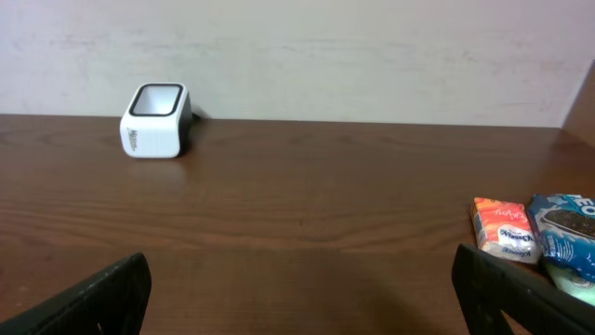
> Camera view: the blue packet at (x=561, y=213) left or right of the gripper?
right
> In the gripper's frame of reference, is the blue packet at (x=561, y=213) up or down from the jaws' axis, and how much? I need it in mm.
down 97
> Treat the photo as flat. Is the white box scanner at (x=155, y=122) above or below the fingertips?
above
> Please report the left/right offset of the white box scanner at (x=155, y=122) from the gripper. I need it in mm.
left 208
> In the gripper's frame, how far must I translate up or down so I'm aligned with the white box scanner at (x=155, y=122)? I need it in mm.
down 54
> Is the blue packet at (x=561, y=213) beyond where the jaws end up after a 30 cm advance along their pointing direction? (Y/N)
N
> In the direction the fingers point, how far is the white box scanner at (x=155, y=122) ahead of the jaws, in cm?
35.7
